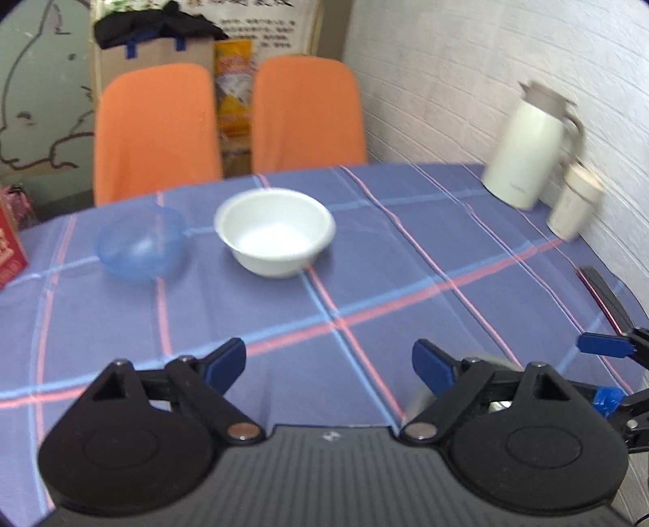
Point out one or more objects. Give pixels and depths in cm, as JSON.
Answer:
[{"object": "checked tablecloth", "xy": [406, 260], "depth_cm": 34.9}, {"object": "white bowl", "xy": [276, 231], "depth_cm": 33.1}]

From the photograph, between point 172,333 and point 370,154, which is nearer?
point 172,333

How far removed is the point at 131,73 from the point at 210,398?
2.855 ft

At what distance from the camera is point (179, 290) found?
26.7 centimetres

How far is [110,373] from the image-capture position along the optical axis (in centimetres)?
7.5

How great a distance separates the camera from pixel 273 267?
272 mm

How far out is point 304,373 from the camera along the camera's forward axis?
0.231m

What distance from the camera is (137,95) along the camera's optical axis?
21.95 inches

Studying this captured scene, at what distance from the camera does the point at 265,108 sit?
753mm

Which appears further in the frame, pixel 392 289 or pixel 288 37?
pixel 288 37

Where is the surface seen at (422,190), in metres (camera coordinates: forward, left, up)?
(0.485, -0.146, 0.134)

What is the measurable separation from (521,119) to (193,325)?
60.9 centimetres

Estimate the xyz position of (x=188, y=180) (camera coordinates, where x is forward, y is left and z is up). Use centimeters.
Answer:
(70.3, 38.9, 23.5)

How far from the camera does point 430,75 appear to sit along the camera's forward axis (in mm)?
751

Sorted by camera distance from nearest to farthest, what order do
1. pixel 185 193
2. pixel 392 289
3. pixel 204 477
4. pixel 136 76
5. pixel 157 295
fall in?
pixel 204 477, pixel 157 295, pixel 392 289, pixel 185 193, pixel 136 76

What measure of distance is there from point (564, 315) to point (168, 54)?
1.217 m

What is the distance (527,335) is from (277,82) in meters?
0.852

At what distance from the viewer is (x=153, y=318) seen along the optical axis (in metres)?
0.239
